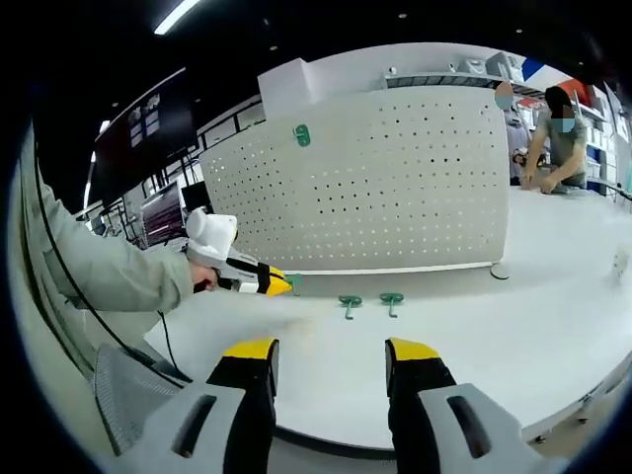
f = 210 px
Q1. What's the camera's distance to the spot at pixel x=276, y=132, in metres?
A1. Maybe 0.376 metres.

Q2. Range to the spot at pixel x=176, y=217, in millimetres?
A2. Looks like 651 millimetres.

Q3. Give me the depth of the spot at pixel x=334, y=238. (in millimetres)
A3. The spot at pixel x=334, y=238 sits about 450 millimetres away.

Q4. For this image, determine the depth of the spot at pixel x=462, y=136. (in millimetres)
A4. 279 millimetres, roughly.

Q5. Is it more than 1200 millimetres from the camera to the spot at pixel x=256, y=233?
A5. no

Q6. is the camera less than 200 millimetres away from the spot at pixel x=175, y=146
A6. no

